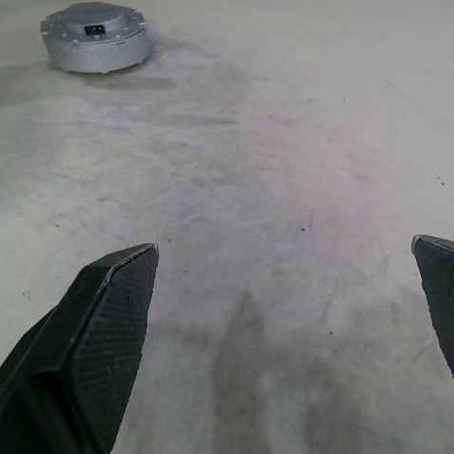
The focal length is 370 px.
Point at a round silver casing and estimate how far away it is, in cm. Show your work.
Location: (96, 37)
Edges: (43, 37), (148, 37)
Apparent size = 148 - 43 = 105 px
Physical size ≈ 8.5 cm
Distance from the camera = focal length × physical size / apparent size = 370 × 8.5 / 105 = 30.0 cm
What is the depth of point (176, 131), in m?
0.259
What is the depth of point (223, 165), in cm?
23.2
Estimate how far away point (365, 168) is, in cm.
22.7
